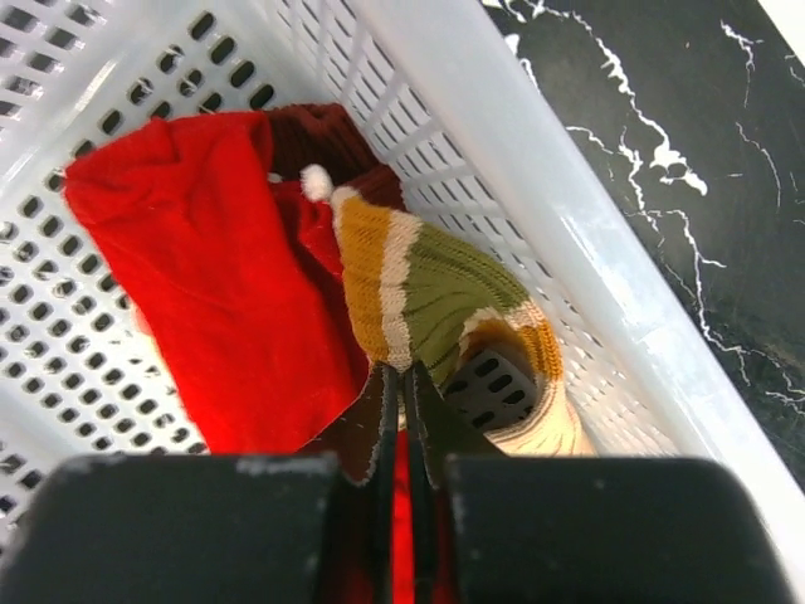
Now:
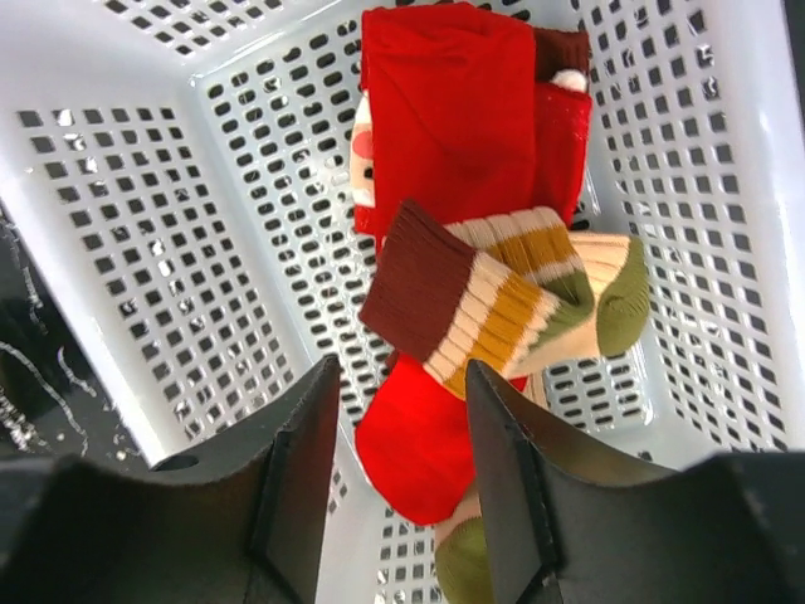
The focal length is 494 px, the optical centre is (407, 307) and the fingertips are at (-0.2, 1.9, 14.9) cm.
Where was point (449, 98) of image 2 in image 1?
[186, 252]
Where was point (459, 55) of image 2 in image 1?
[161, 198]
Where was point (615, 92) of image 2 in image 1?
[412, 163]
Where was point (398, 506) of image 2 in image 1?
out of view
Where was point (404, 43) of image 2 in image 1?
[102, 202]
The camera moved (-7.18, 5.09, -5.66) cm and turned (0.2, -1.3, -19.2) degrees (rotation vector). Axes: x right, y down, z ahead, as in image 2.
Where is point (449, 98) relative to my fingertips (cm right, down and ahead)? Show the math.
Same point in image 1: (186, 252)
Lens distortion: small
Corrected for the turn = (186, 252) rotated by (-0.2, 1.3, 19.2) degrees = (229, 187)
Parallax in x = 229 - 449 = -220 px
Pixels from centre = 229 - 407 = -178 px
Depth = (focal length * move right - pixels from centre * move ahead) / parallax = (494 * (-7.18) - (-178) * (-5.66)) / (-220) = (-3546.92 - 1007.48) / (-220) = -4554.4 / (-220) = 20.7 cm
Right of the camera = (x - centre x) * depth / focal length = (449 - 407) * 20.7 / 494 = 1.8 cm
Down from the camera = (y - centre y) * depth / focal length = (98 - 307) * 20.7 / 494 = -8.8 cm
Offset = (right, down, depth) - fingertips = (1.8, -8.8, 20.7) - (-0.2, 1.9, 14.9) = (2.0, -10.7, 5.8) cm
Between the fingers? no
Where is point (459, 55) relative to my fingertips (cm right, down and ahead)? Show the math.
Same point in image 1: (161, 198)
Lens distortion: small
Corrected for the turn = (161, 198) rotated by (-0.2, 1.3, 19.2) degrees = (223, 129)
Parallax in x = 223 - 459 = -236 px
Pixels from centre = 223 - 407 = -184 px
Depth = (focal length * move right - pixels from centre * move ahead) / parallax = (494 * (-7.18) - (-184) * (-5.66)) / (-236) = (-3546.92 - 1041.44) / (-236) = -4588.36 / (-236) = 19.4 cm
Right of the camera = (x - centre x) * depth / focal length = (459 - 407) * 19.4 / 494 = 2.0 cm
Down from the camera = (y - centre y) * depth / focal length = (55 - 307) * 19.4 / 494 = -9.9 cm
Offset = (right, down, depth) - fingertips = (2.0, -9.9, 19.4) - (-0.2, 1.9, 14.9) = (2.2, -11.8, 4.5) cm
Between the fingers? no
